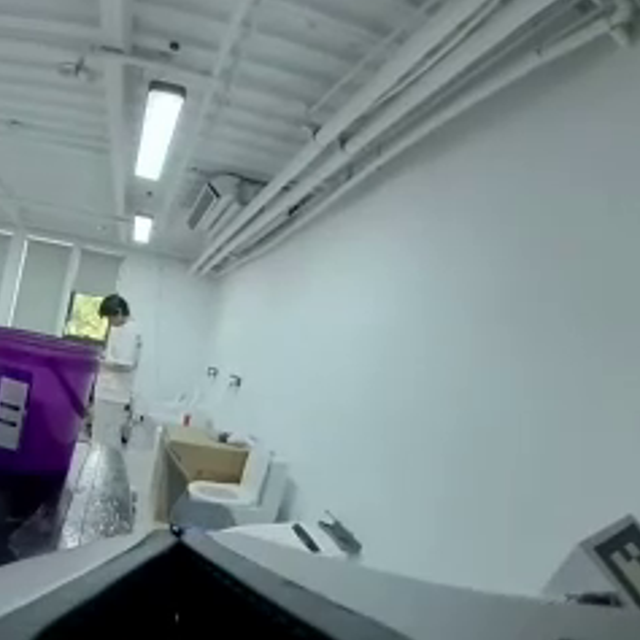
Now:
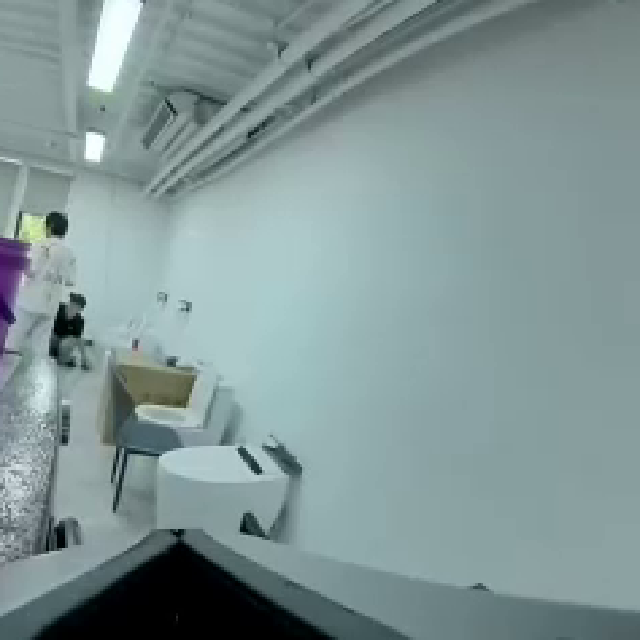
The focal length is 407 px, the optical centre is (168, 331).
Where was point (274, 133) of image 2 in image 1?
[313, 210]
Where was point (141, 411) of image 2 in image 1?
[194, 489]
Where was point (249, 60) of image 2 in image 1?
[286, 143]
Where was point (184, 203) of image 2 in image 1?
[230, 280]
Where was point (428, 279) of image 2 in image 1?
[475, 346]
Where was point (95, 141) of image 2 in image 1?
[143, 224]
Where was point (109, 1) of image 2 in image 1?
[152, 97]
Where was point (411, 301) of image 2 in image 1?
[461, 369]
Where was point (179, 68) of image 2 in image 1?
[220, 154]
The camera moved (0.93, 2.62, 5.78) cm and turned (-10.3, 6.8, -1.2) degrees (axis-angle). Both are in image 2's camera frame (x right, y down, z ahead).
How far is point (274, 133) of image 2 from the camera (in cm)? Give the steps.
In image 1: (313, 210)
Lens distortion: too large to triangulate
Depth ≈ 266.5 cm
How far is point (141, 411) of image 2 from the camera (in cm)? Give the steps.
In image 1: (194, 489)
Lens distortion: small
Corrected for the turn = (194, 489) rotated by (10.3, -6.8, 1.2) degrees = (143, 409)
Shift in x = 143 - 141 = 2 px, too small to triangulate
Depth ≈ 263.2 cm
